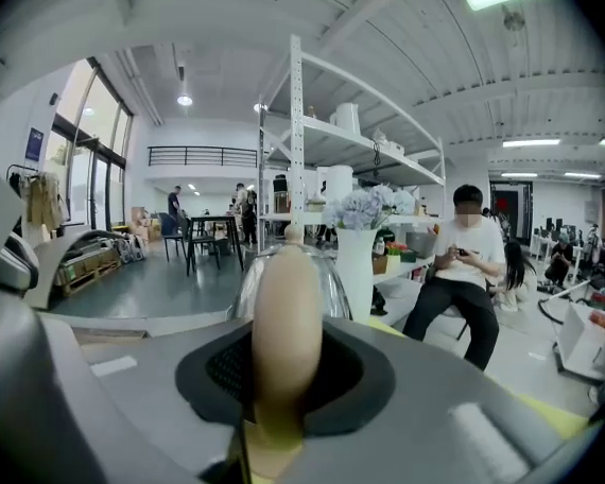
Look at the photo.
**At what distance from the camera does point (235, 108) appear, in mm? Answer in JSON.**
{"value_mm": 4563}

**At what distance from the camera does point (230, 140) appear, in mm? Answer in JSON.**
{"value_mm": 5261}

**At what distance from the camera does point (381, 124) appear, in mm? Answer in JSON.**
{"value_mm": 1186}

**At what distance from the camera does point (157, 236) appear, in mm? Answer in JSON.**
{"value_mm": 4322}

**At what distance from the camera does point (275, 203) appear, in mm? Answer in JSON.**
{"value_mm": 997}

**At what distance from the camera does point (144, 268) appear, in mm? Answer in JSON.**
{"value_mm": 1808}

